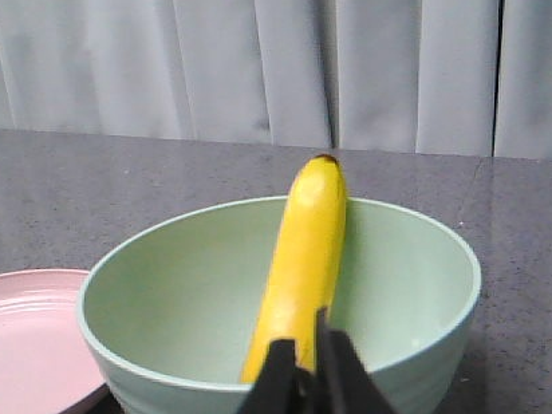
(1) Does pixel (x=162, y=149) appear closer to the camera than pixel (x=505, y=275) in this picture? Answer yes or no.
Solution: no
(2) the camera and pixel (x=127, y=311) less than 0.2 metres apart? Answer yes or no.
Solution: no
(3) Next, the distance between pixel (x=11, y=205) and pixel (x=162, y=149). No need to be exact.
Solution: around 0.22 metres
